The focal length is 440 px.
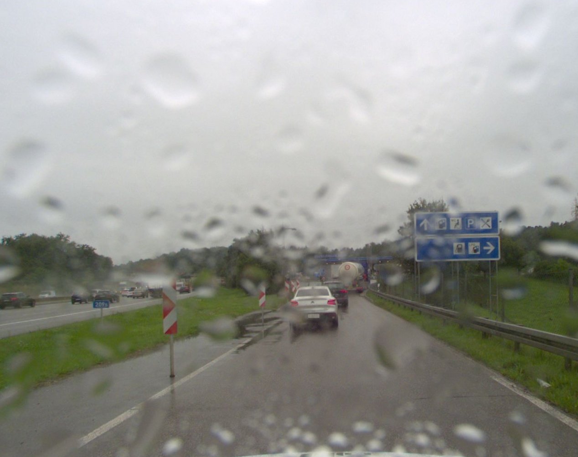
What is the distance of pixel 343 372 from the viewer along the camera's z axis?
7.33 meters

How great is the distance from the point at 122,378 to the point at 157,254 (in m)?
2.17

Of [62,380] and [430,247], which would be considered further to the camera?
[430,247]

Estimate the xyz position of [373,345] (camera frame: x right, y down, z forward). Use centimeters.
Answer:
(215, 288, 1070)

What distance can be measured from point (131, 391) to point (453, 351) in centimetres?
645

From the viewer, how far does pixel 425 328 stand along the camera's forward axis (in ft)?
46.2

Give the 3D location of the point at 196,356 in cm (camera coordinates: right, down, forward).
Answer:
(-162, 225, 783)

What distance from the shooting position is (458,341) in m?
10.5

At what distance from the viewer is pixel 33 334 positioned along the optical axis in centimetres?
1361

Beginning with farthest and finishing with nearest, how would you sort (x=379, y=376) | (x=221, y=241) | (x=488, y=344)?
(x=488, y=344) > (x=221, y=241) > (x=379, y=376)

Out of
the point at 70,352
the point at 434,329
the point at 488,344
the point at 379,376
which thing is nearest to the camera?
the point at 379,376

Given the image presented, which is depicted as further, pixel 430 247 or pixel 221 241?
pixel 430 247

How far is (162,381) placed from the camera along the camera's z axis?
7582 mm

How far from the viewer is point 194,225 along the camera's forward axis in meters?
8.11

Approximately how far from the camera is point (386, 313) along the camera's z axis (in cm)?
2078

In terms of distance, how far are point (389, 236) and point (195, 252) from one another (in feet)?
55.4

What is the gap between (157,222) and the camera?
8146 millimetres

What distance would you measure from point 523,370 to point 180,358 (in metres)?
5.91

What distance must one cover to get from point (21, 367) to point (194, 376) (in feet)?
13.2

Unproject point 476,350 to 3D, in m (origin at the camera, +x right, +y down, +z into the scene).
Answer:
(4.11, 2.62, 9.08)

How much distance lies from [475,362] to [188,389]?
5185 mm

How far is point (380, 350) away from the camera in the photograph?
974 cm

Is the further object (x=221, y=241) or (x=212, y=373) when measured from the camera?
(x=221, y=241)
